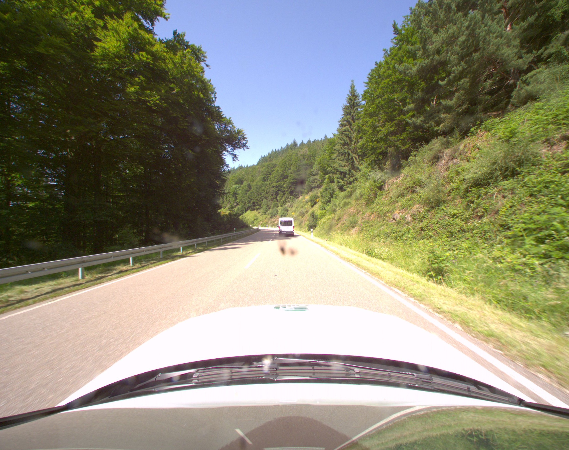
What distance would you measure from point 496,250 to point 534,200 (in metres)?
3.37

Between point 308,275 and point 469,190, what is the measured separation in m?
9.58

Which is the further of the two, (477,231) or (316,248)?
(316,248)

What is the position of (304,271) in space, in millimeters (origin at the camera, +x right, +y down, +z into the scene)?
(530, 1554, 7099)

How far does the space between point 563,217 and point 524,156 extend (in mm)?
4223

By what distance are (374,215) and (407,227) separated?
26.4 feet

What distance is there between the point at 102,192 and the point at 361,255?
24976mm

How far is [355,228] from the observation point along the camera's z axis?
2052cm

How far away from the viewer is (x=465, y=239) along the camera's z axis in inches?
341

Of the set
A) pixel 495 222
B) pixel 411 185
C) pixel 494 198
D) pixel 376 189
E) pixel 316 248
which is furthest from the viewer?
pixel 376 189

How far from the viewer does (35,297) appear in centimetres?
485

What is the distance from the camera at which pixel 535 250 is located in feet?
17.7

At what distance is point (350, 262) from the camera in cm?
870

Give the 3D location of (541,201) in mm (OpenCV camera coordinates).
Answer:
(8349, -723, 7020)

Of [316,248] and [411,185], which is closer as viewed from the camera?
[316,248]

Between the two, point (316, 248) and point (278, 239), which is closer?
point (316, 248)

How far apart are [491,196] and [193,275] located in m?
12.0

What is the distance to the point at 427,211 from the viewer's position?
42.0 feet

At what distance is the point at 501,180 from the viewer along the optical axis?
9.17 m

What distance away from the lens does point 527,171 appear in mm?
8289

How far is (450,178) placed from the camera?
42.7ft

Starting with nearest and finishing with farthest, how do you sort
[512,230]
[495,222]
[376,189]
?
1. [512,230]
2. [495,222]
3. [376,189]

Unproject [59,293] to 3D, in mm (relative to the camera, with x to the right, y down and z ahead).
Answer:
(-5499, 1654, 5106)
